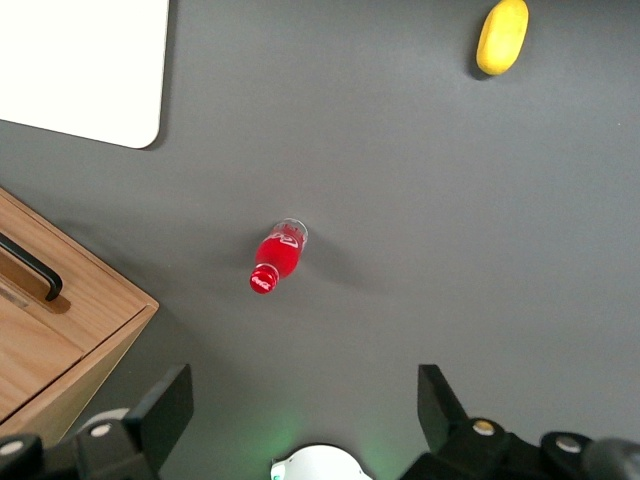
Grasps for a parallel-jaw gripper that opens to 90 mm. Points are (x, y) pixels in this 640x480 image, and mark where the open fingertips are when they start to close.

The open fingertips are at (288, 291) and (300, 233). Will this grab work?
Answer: No

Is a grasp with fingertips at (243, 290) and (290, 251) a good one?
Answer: Yes

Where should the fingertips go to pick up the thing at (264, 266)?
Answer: [[237, 272], [297, 282]]

